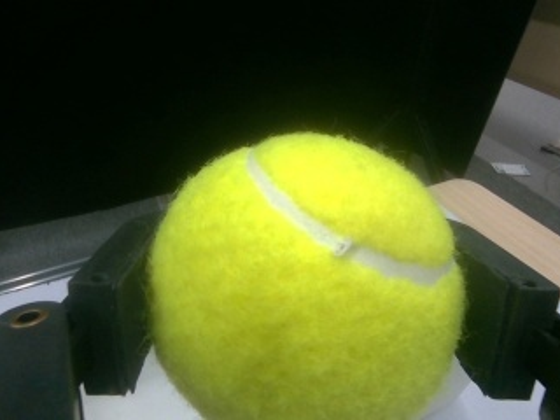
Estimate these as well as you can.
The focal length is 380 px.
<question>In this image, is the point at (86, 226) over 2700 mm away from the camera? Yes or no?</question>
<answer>no</answer>
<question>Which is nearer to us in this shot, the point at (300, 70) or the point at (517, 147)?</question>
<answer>the point at (300, 70)</answer>
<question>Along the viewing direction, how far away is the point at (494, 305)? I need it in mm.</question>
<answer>75 mm</answer>
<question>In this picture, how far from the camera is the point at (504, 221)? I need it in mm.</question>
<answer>428 mm</answer>
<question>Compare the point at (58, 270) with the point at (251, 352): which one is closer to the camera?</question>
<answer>the point at (251, 352)</answer>
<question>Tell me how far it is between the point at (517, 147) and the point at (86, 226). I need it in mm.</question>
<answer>1913 mm</answer>
